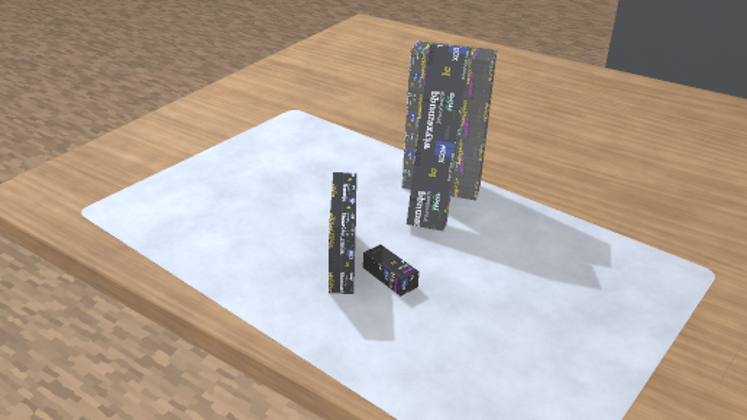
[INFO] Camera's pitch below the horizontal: 33°
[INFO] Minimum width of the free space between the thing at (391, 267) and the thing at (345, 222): 0.9 centimetres
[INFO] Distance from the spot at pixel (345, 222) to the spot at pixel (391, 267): 7.6 centimetres
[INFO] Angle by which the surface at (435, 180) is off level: 71°
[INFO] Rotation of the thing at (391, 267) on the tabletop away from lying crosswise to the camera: 49°
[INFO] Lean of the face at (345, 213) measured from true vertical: 90°
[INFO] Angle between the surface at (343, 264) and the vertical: 0°
